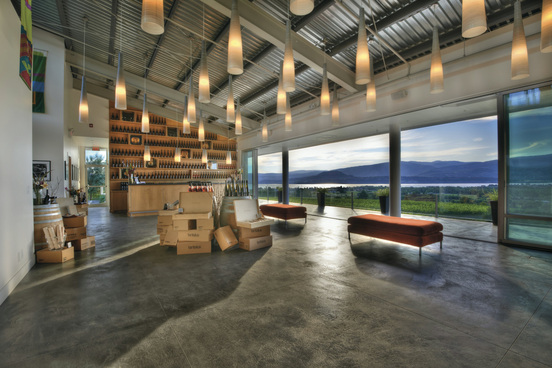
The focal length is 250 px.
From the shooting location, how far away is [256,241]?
4438mm

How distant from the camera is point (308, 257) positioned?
3.92m

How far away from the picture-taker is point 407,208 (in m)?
8.53

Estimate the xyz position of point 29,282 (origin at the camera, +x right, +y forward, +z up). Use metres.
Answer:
(-2.94, 2.94, -1.18)

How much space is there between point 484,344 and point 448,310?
1.61ft

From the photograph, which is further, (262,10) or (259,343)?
(262,10)

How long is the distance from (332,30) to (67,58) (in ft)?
29.0

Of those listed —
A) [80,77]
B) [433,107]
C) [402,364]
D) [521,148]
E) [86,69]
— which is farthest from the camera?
[80,77]

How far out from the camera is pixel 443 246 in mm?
4594

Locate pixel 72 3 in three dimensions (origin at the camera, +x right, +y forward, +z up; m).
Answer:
(-4.86, 5.87, 4.30)

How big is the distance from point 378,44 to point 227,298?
579cm

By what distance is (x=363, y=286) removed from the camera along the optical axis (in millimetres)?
2789

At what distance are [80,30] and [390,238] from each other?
8.77m

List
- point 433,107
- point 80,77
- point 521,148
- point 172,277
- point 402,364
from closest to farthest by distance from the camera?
point 402,364
point 172,277
point 521,148
point 433,107
point 80,77

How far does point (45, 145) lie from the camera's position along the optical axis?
732cm

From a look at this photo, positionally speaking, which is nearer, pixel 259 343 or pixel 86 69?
pixel 259 343

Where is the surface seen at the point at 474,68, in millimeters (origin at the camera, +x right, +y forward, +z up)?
(3824, 4742, 2237)

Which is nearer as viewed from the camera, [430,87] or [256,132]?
[430,87]

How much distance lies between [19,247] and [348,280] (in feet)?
13.4

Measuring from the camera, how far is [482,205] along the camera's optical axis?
701 centimetres

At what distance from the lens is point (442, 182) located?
25.7ft

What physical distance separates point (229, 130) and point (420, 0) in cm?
1021

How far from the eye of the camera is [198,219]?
13.8 feet
